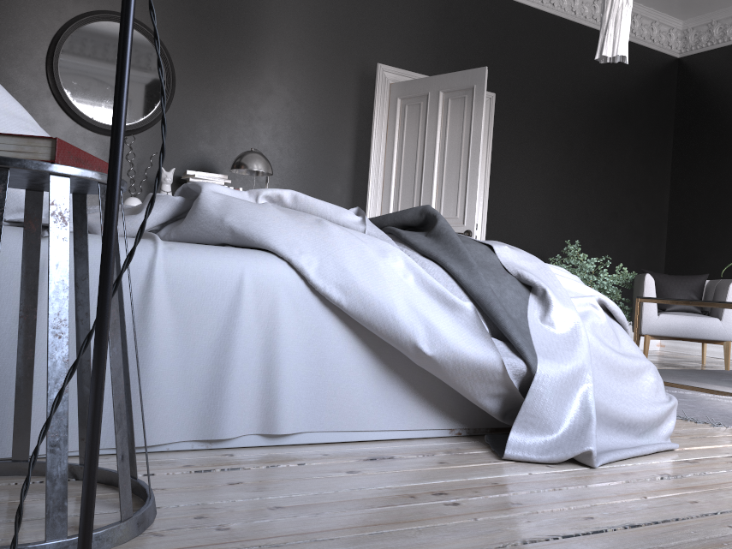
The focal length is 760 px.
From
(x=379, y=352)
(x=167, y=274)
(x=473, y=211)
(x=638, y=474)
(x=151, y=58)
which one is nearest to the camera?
(x=167, y=274)

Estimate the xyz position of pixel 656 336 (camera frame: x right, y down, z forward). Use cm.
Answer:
(256, 54, 664)

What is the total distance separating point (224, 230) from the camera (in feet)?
7.68

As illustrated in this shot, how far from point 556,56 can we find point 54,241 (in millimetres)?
7516

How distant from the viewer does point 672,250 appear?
8.94 metres

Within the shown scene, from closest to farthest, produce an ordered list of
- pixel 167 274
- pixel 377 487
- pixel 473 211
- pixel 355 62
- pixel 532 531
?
1. pixel 532 531
2. pixel 377 487
3. pixel 167 274
4. pixel 473 211
5. pixel 355 62

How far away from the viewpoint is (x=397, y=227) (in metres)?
2.93

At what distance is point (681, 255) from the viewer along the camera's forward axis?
8831 mm

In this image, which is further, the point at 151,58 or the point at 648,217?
the point at 648,217

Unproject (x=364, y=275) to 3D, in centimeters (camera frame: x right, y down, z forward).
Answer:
(0, 0, 233)

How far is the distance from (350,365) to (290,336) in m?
0.23

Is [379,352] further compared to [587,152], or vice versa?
[587,152]

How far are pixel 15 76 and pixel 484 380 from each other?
449 cm

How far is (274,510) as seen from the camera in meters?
1.64

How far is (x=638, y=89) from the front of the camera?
8.70 metres

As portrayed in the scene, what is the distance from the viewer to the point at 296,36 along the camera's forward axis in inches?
255

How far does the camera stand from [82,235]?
5.55 feet

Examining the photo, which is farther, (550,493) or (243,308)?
(243,308)

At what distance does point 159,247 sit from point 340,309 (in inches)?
22.9

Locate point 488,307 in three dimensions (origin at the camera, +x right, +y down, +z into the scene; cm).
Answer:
(39, 10, 241)

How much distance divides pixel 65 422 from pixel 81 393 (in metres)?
0.45

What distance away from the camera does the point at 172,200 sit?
8.23ft

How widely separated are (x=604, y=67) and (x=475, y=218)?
11.1ft
